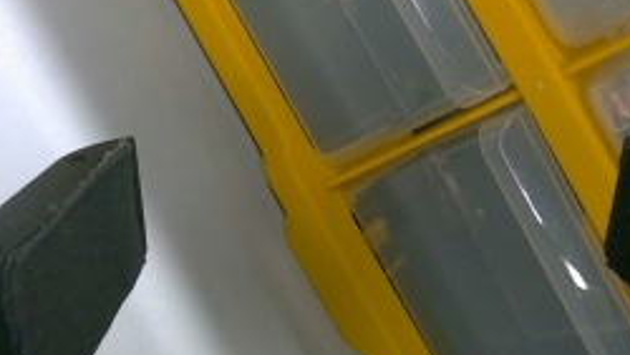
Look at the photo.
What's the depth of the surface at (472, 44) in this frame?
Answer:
about 14.8 centimetres
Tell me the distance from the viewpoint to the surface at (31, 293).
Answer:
about 6.3 centimetres
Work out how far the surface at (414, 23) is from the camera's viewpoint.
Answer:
about 15.1 centimetres
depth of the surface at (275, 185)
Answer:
about 20.8 centimetres
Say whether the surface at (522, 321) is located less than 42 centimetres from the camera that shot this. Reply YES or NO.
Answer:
YES
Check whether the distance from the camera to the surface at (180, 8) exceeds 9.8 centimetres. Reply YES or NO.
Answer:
YES
